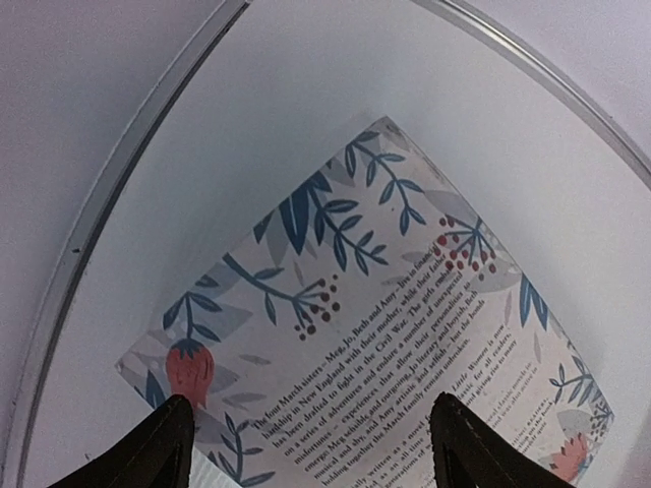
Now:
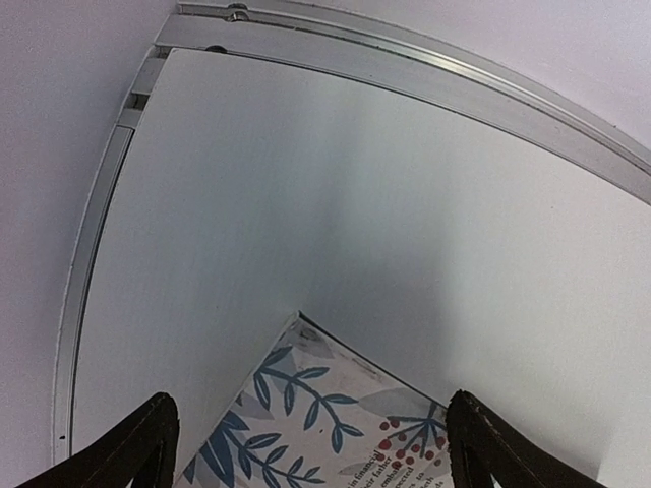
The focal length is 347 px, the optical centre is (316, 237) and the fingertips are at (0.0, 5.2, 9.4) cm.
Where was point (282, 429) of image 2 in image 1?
[360, 198]
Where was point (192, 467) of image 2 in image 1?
[265, 223]
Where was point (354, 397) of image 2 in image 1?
[422, 187]
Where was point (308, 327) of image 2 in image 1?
[393, 124]
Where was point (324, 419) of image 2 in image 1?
[397, 199]
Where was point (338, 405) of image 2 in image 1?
[409, 190]
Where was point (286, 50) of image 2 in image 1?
out of view
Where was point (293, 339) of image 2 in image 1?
[381, 128]
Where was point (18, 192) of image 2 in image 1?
out of view
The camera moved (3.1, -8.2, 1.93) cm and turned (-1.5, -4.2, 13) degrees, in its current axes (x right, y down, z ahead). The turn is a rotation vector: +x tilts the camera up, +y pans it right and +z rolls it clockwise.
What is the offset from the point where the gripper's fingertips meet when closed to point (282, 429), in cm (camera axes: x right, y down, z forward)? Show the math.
Match in image 1: (360, 198)
Lens distortion: too large to triangulate
Depth by eye ≈ 9.9 cm
Right of the camera ≈ -1.1 cm
Down from the camera ≈ 6.1 cm
Offset = (right, down, depth) - fingertips = (-1.1, 6.1, 9.9) - (0.0, 5.2, 9.4) = (-1.1, 0.9, 0.5) cm
Between the fingers? maybe
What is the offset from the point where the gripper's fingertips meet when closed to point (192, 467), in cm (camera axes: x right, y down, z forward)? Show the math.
Match in image 1: (265, 223)
Lens distortion: too large to triangulate
Depth by eye ≈ 9.7 cm
Right of the camera ≈ -4.3 cm
Down from the camera ≈ 8.0 cm
Offset = (right, down, depth) - fingertips = (-4.3, 8.0, 9.7) - (0.0, 5.2, 9.4) = (-4.3, 2.8, 0.3) cm
Between the fingers? no
